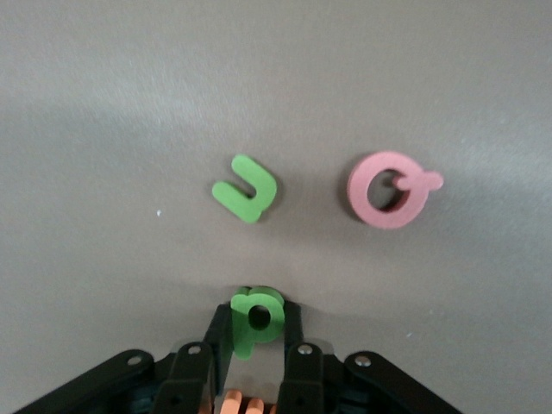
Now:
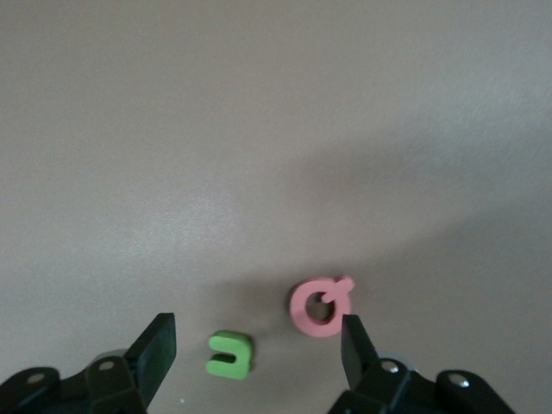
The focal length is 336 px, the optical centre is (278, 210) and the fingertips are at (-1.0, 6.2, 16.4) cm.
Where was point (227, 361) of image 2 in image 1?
[242, 193]
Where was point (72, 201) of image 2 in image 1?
out of view
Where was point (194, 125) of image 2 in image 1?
out of view
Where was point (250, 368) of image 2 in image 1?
[262, 218]
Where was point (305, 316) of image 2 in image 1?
[365, 191]
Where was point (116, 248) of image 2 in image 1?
out of view
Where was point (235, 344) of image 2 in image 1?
[262, 178]
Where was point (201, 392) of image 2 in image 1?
[188, 214]
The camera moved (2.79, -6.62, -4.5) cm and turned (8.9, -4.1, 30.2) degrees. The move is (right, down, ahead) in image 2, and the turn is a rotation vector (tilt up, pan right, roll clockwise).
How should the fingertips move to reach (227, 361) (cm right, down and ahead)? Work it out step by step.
In image 1: (242, 193)
Lens distortion: small
Without the rotation = (242, 193) rotated by (-8.9, 4.1, -30.2) degrees = (275, 257)
Disparity in y = 257 - 361 = -104 px
Pixels from centre = 257 - 210 = 47 px
Depth = (focal length × move down - pixels from centre × move ahead) / disparity = (336 × (-6.62) - 47 × (-4.5)) / (-104) = (-2224.32 - (-211.5)) / (-104) = -2012.82 / (-104) = 19.4 cm
Right of the camera = (x - centre x) × depth / focal length = (227 - 278) × 19.4 / 336 = -2.9 cm
Down from the camera = (y - centre y) × depth / focal length = (361 - 210) × 19.4 / 336 = 8.7 cm
From the fingertips = (right, down, depth) - fingertips = (-2.9, 8.7, 19.4) - (-1.0, 6.2, 16.4) = (-1.9, 2.5, 3.0) cm
Is that point where the fingertips would close? no
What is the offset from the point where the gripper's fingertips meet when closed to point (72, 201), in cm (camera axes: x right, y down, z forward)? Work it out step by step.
In image 1: out of view, so can't triangulate
Depth ≈ 20.2 cm
Right of the camera ≈ -12.6 cm
Down from the camera ≈ -0.6 cm
From the fingertips = (right, down, depth) - fingertips = (-12.6, -0.6, 20.2) - (-1.0, 6.2, 16.4) = (-11.6, -6.8, 3.8) cm
Is that point where the fingertips would close? no
